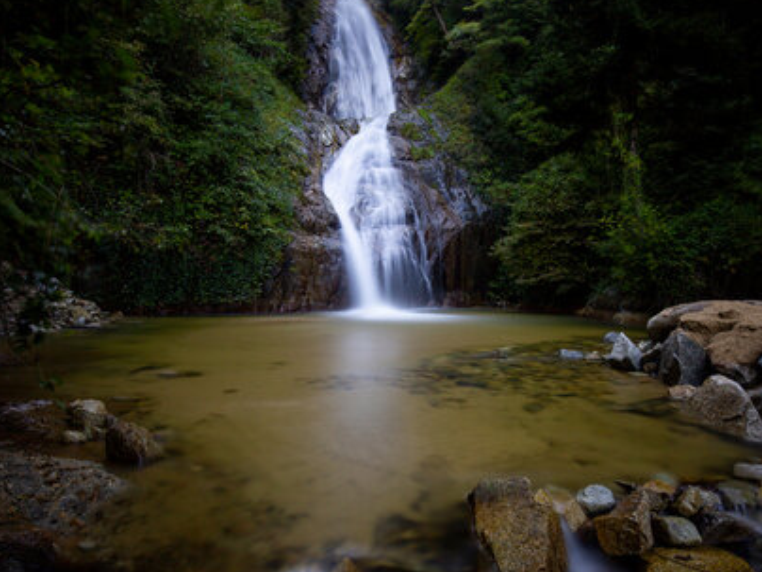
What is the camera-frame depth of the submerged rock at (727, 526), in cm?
163.6
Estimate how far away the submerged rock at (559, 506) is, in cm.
183.7
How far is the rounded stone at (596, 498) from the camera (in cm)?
184.7
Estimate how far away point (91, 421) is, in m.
2.59
